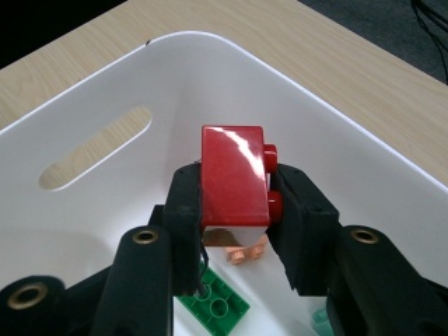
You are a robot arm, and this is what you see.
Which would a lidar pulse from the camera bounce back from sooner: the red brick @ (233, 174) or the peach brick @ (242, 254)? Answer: the red brick
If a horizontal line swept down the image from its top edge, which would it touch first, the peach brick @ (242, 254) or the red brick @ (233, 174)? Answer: the red brick
